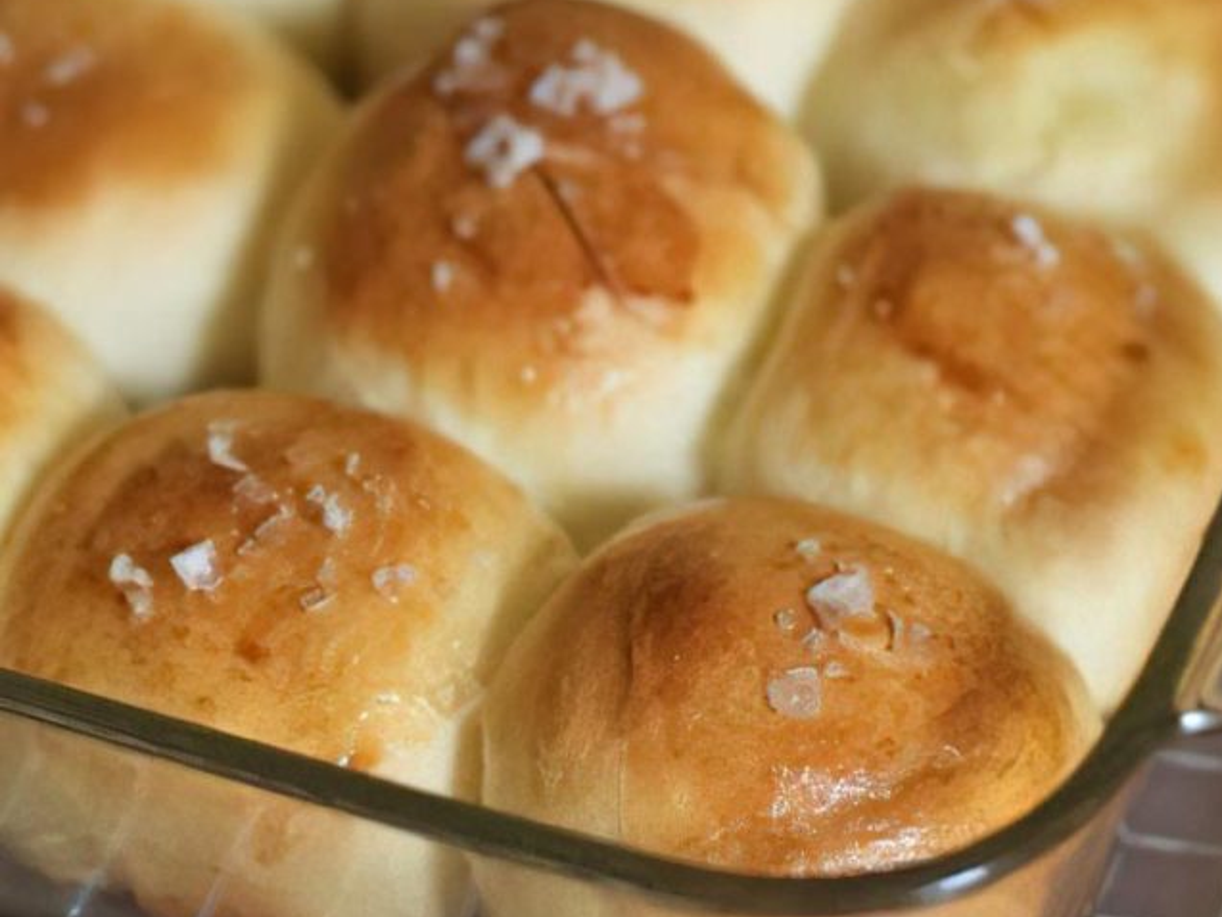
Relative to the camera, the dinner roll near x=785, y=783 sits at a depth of 38 centimetres.
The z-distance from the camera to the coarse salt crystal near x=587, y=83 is 46 centimetres.
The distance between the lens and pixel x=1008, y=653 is 39 centimetres.
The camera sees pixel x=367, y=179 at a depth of 45 centimetres.
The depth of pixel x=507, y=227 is 44 centimetres.
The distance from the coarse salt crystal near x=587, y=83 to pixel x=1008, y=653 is 10 centimetres.
